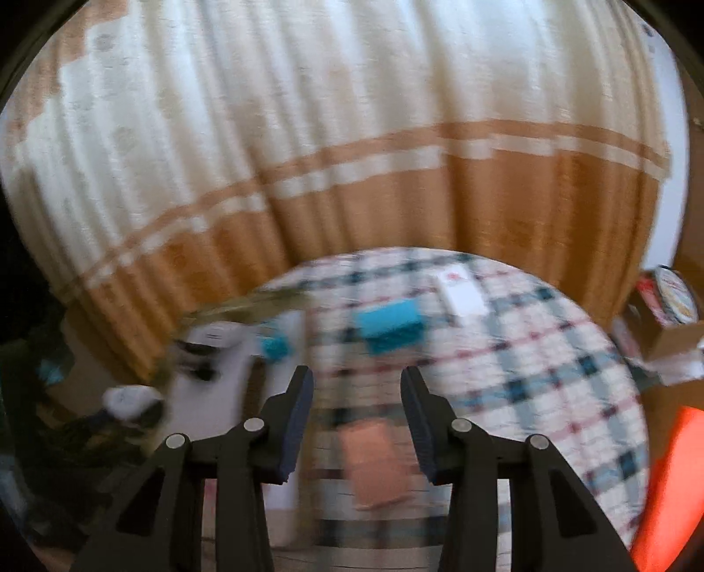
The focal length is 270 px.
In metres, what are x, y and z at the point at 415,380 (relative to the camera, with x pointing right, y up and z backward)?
(0.024, -0.032, -0.105)

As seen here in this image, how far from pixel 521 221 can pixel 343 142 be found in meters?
0.401

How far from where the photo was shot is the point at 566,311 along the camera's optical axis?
0.778 ft

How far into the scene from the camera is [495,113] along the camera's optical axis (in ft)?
1.202

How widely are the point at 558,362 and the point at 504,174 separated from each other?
0.406 meters

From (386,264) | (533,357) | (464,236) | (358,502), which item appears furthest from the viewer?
(464,236)

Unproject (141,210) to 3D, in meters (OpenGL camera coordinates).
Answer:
(-0.502, 0.216, -0.462)

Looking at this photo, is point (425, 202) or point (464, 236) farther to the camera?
point (464, 236)

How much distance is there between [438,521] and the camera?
0.461ft

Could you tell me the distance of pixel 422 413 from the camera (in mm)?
87

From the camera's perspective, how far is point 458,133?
0.355 meters

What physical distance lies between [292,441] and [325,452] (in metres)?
0.154

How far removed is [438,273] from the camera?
1.046 feet

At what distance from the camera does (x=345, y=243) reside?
0.489 metres

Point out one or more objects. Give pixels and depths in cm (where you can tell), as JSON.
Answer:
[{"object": "white box", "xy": [462, 293], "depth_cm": 28.3}, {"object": "teal block", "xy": [390, 328], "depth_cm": 26.7}, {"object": "cardboard box", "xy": [673, 335]}, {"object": "pinkish card", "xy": [376, 467], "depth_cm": 17.9}]

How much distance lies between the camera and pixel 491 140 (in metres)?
0.345

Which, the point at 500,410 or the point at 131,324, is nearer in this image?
the point at 500,410

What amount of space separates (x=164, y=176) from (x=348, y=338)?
58.8cm
